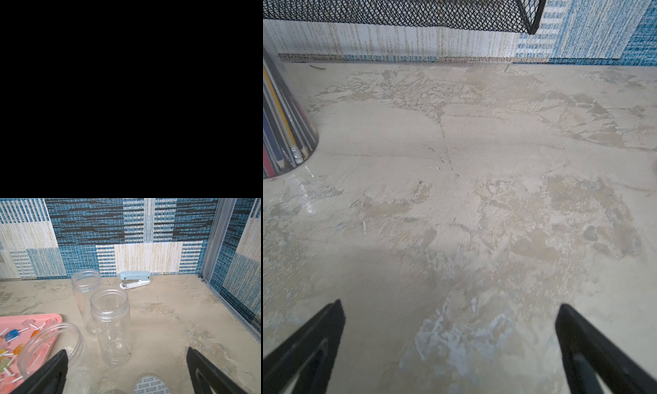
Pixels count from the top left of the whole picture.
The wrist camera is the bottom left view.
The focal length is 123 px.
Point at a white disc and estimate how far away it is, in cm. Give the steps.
Position in the image: (151, 388)
Opposite edges: (134, 387), (167, 387)
Size in pixels = 167 - 134 = 33 px
Physical size: about 4.7 cm
Depth = focal length * physical size / size in pixels = 123 * 4.7 / 33 = 17.5 cm
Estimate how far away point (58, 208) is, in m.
0.411
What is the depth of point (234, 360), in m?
0.210
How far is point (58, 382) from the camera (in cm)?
8.4
